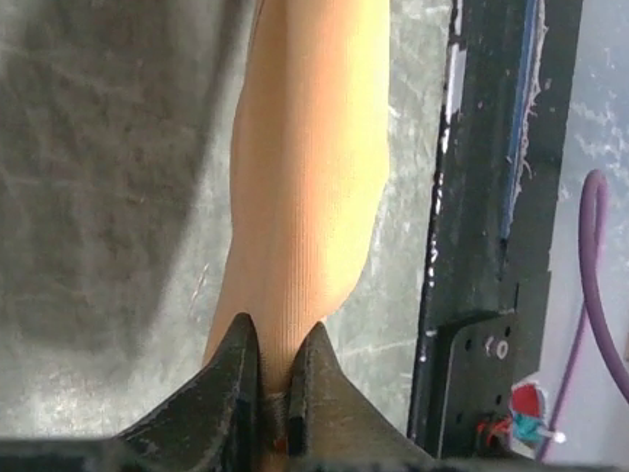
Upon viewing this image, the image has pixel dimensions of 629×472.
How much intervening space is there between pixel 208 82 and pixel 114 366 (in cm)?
9.3

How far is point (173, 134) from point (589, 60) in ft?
0.94

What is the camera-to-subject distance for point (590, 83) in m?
0.38

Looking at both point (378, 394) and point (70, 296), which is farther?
point (378, 394)

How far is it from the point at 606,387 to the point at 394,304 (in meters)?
0.30

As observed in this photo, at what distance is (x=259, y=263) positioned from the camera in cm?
12.5

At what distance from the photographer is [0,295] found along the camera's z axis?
0.540 feet

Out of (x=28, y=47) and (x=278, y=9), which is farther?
(x=28, y=47)

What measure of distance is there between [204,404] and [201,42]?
13.7cm

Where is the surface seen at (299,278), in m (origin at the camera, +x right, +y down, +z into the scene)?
(-0.003, 0.008, 0.119)

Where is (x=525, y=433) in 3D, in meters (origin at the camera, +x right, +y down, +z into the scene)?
(0.133, 0.125, 0.393)

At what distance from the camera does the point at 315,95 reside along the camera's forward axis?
12.8 centimetres

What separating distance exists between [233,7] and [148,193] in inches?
2.57

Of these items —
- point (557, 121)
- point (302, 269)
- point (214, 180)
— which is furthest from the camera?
point (557, 121)

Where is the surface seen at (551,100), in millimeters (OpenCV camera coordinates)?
(132, -75, 349)

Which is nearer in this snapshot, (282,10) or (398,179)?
(282,10)

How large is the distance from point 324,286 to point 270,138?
0.108 ft

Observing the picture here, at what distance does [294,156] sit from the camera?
0.12 meters

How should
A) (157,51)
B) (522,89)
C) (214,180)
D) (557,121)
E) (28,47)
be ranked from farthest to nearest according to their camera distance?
1. (557,121)
2. (522,89)
3. (214,180)
4. (157,51)
5. (28,47)

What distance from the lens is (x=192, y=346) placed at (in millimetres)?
211

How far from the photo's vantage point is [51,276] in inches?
6.84

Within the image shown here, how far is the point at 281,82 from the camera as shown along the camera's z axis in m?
0.13

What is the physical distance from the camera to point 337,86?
0.422 feet
